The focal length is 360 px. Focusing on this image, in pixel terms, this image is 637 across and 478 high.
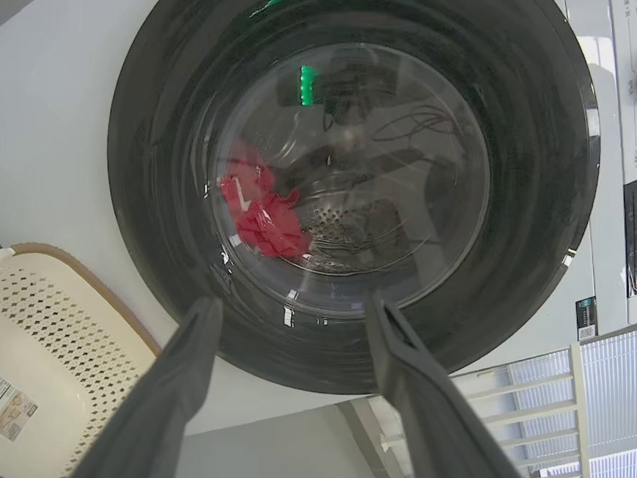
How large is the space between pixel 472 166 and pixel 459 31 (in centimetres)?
12.0

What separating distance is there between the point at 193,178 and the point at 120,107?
0.293ft

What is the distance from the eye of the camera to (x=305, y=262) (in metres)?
0.462

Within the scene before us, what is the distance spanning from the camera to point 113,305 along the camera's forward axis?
428 mm

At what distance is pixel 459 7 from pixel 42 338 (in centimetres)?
56.5

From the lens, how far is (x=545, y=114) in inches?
11.73

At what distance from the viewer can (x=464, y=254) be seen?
0.379 meters

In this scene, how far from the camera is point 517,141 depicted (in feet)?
1.041

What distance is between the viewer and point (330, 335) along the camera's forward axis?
0.418 meters

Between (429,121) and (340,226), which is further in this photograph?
(340,226)

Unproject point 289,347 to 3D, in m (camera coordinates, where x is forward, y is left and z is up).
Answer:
(0.412, 0.034, -0.125)

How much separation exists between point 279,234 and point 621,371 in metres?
1.562

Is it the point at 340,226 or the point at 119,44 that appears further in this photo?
the point at 340,226

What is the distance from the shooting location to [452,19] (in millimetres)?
279

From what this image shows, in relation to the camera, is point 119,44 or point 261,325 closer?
point 119,44

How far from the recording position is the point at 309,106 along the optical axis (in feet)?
1.190

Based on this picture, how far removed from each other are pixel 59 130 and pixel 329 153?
28.0 cm

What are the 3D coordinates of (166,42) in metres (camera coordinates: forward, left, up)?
(0.286, 0.124, 0.160)

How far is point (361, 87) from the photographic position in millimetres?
346

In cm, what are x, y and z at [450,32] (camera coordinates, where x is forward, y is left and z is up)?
(28.6, -10.4, 16.3)

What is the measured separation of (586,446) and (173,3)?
6.339 feet
